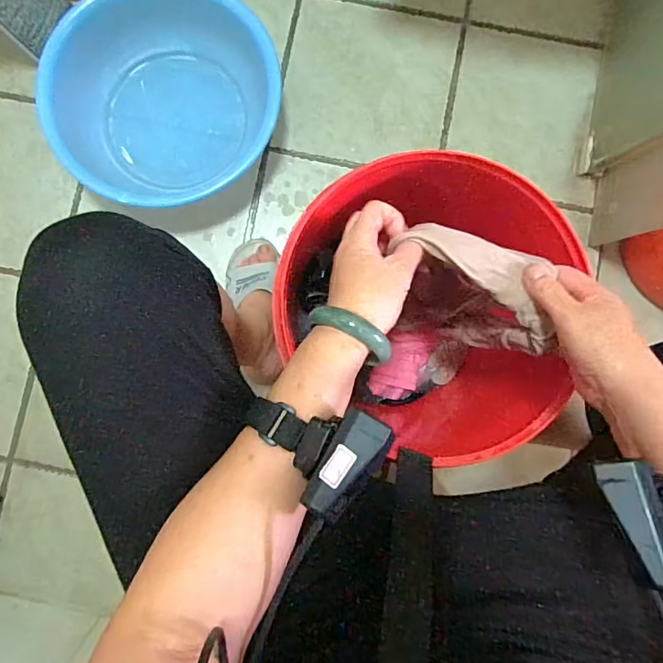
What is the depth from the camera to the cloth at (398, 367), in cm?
67.7
